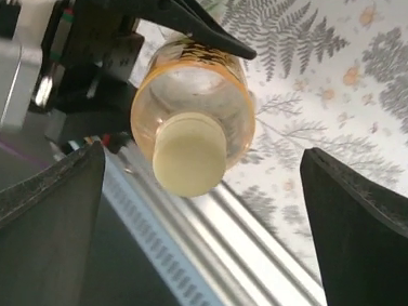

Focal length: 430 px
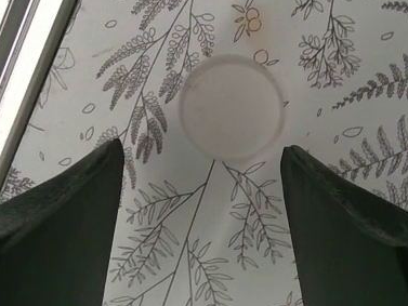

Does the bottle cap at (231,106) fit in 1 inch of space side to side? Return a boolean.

false

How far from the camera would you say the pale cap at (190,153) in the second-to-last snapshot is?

About 6.6 inches.

